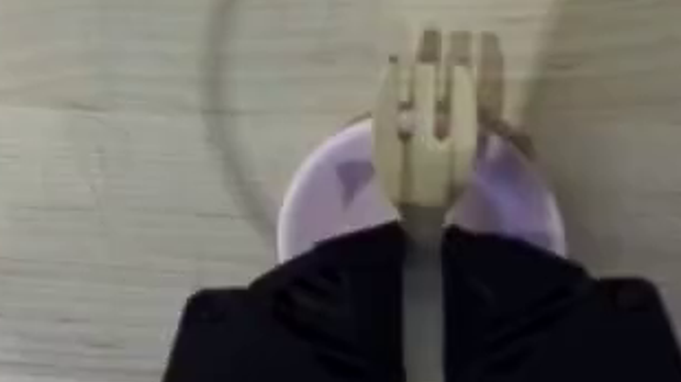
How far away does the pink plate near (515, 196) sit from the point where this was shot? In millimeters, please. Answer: 209 mm
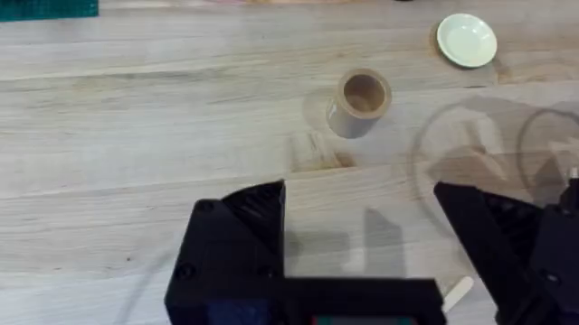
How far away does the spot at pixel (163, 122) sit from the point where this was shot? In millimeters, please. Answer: 375 mm
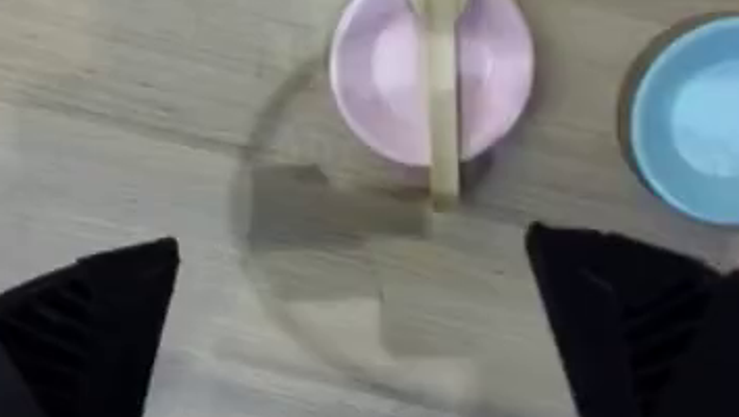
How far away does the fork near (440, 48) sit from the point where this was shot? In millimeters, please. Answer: 297 mm
